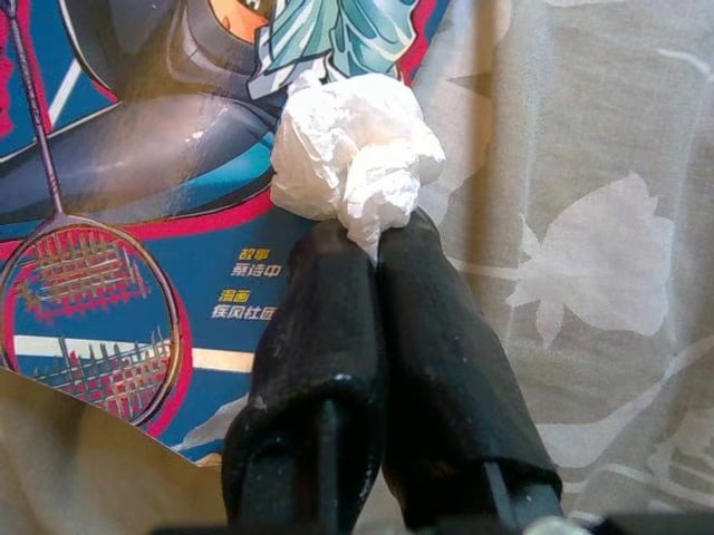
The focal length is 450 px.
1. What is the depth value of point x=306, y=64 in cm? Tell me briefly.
Its depth is about 9.3 cm.
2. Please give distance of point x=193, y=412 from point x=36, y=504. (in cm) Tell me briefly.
I get 5.6 cm.
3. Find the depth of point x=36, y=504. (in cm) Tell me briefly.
Looks like 11.2 cm.
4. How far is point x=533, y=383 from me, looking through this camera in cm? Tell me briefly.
Somewhere near 10.3 cm.
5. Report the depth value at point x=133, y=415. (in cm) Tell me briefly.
About 9.6 cm.
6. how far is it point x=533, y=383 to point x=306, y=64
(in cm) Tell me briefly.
Straight line: 8.7 cm.
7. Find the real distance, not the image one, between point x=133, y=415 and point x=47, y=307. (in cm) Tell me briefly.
Somewhere around 3.0 cm.
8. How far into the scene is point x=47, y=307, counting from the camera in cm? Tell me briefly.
Approximately 9.7 cm.
